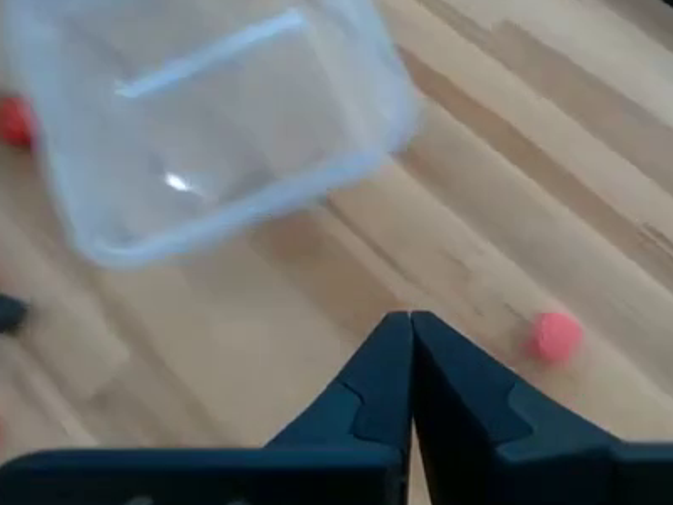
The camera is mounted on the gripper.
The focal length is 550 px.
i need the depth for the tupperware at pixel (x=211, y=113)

33.1 centimeters, roughly.

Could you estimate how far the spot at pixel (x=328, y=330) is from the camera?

That's 29.4 centimeters.

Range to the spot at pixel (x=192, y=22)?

The camera is 34.7 centimeters from the spot at pixel (x=192, y=22).

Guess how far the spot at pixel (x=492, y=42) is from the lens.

Estimated at 32.2 centimeters.

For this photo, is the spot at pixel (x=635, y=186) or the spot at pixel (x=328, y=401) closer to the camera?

The spot at pixel (x=328, y=401), I think.

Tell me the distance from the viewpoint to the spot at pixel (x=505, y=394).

Roughly 7.0 centimeters from the viewpoint.

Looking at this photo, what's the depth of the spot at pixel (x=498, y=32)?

That's 32.3 centimeters.

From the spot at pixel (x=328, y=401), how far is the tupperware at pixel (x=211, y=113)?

About 29.0 centimeters apart.

